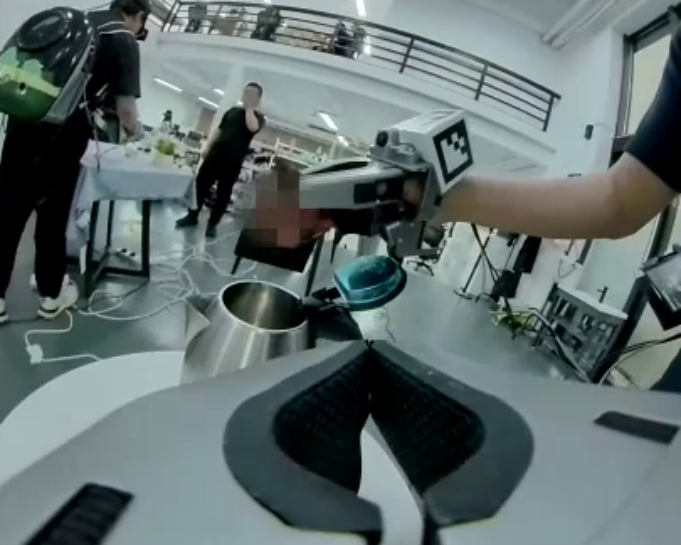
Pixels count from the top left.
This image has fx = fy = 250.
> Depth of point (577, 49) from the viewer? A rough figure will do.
Roughly 231 centimeters
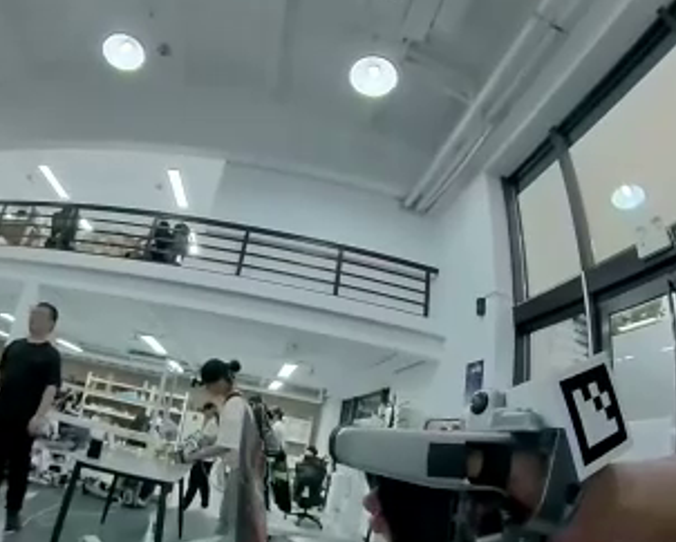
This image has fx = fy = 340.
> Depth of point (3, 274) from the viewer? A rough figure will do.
Roughly 369 centimeters
